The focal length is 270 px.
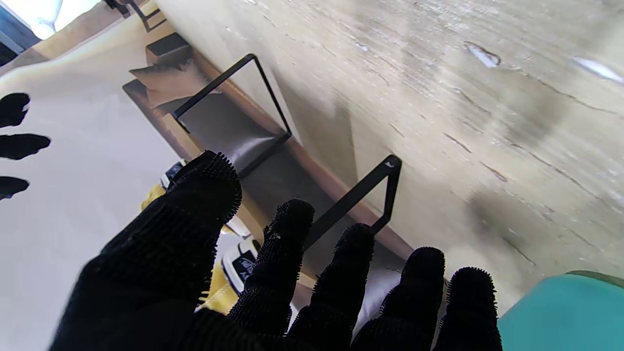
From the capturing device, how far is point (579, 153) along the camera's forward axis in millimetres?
121

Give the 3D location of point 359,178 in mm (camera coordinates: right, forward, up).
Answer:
(82, 406, 12)

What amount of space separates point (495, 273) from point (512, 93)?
0.208 meters

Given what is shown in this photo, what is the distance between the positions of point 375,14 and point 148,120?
0.638 m

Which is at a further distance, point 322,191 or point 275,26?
point 322,191

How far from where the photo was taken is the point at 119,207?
1.846 ft

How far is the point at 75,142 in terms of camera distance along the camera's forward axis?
628 mm

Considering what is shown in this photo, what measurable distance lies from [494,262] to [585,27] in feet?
0.731

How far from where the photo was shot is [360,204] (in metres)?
0.492

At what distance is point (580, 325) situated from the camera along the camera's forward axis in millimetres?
150

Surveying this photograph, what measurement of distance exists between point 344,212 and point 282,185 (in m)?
0.299

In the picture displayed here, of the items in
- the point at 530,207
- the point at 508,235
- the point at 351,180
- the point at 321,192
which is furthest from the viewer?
the point at 321,192

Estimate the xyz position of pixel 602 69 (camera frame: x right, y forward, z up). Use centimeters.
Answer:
(10.8, 9.4, 4.2)

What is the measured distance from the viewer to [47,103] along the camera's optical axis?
67.3cm

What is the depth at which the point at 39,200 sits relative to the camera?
1.910 ft

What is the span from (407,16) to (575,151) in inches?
4.18

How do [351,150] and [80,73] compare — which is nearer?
[351,150]

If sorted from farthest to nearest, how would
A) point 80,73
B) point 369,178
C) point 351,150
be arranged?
1. point 80,73
2. point 351,150
3. point 369,178

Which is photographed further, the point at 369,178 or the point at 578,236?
the point at 369,178

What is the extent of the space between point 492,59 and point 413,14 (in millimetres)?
47

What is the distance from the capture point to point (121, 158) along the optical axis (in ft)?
1.991

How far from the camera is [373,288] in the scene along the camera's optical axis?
0.444 meters

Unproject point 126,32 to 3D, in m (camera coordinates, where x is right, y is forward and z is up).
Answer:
(-0.512, 0.757, 0.441)
